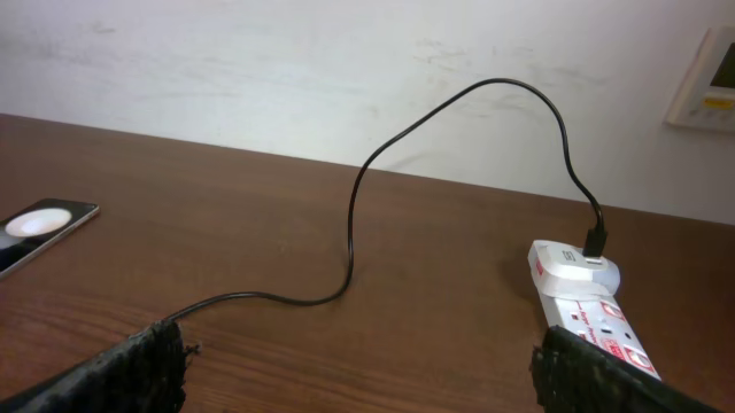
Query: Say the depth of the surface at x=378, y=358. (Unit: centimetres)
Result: 29.9 cm.
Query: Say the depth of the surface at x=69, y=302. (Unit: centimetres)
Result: 32.0 cm.
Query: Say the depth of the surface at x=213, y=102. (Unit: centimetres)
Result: 62.5 cm.
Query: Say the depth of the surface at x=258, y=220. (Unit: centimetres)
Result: 46.3 cm.
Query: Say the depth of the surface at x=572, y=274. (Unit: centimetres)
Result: 33.4 cm.
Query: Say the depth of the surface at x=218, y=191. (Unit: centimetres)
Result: 51.9 cm.
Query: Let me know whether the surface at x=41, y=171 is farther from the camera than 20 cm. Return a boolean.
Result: True
